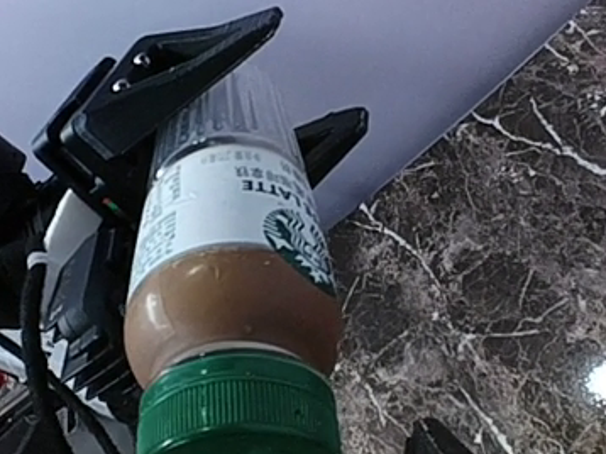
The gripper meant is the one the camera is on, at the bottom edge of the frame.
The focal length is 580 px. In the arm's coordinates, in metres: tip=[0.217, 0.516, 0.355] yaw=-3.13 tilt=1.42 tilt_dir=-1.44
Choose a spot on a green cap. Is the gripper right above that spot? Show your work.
Green cap: pixel (237, 426)
Where the gripper would land: (231, 453)
Error right in the image: about 0.003 m
Error up in the image: about 0.004 m
Image right, in the arm's axes = (cos(yaw), sin(yaw)) = (cos(-3.13), sin(-3.13)) = (-1.000, -0.012)
Image up, in the arm's axes = (-sin(yaw), cos(yaw)) = (0.012, -1.000)
Move = error right * image right + error up * image up = 0.003 * (-1.000, -0.012) + 0.004 * (0.012, -1.000) = (-0.003, -0.004) m
Target = tip + move = (0.217, 0.516) + (-0.003, -0.004) = (0.214, 0.512) m
Distance to move = sqrt((-0.003)^2 + (-0.004)^2) = 0.005 m
Lined up (within 0.02 m)? 0.005 < 0.02, so yes
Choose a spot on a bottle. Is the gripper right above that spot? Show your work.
Bottle: pixel (234, 312)
Where the gripper would land: (231, 453)
Error right in the image: about 0.002 m
Error up in the image: about 0.031 m
Image right, in the arm's axes = (cos(yaw), sin(yaw)) = (cos(-3.13), sin(-3.13)) = (-1.000, -0.012)
Image up, in the arm's axes = (-sin(yaw), cos(yaw)) = (0.012, -1.000)
Move = error right * image right + error up * image up = 0.002 * (-1.000, -0.012) + 0.031 * (0.012, -1.000) = (-0.002, -0.031) m
Target = tip + move = (0.217, 0.516) + (-0.002, -0.031) = (0.215, 0.485) m
Distance to move = sqrt((-0.002)^2 + (-0.031)^2) = 0.031 m
Lined up (within 0.02 m)? 0.031 >= 0.02, so no
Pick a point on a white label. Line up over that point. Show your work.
White label: pixel (227, 193)
Where the gripper would land: (231, 453)
Error right in the image: about 0.002 m
Error up in the image: about 0.067 m
Image right, in the arm's axes = (cos(yaw), sin(yaw)) = (cos(-3.13), sin(-3.13)) = (-1.000, -0.012)
Image up, in the arm's axes = (-sin(yaw), cos(yaw)) = (0.012, -1.000)
Move = error right * image right + error up * image up = 0.002 * (-1.000, -0.012) + 0.067 * (0.012, -1.000) = (-0.001, -0.067) m
Target = tip + move = (0.217, 0.516) + (-0.001, -0.067) = (0.216, 0.449) m
Distance to move = sqrt((-0.001)^2 + (-0.067)^2) = 0.067 m
Lined up to begin with (within 0.02 m)? 0.067 >= 0.02, so no
